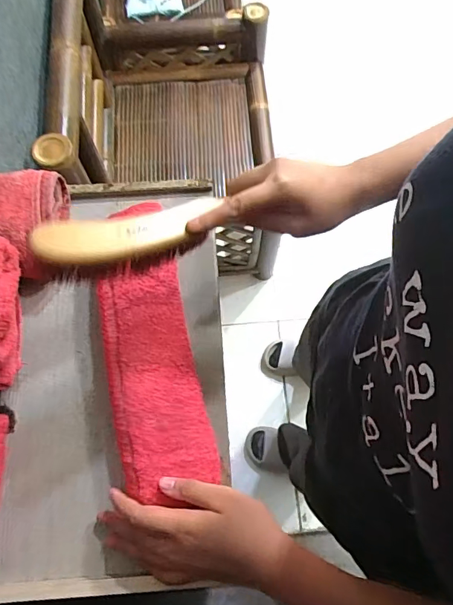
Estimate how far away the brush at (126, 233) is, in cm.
35.6
